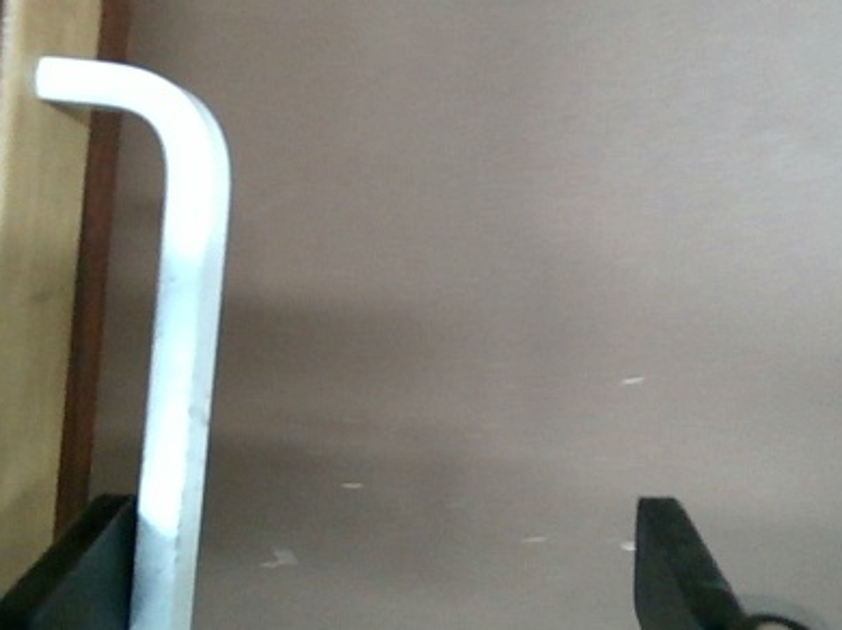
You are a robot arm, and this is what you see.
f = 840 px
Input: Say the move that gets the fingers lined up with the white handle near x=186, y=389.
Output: Left by 3.3 centimetres / up by 3.6 centimetres
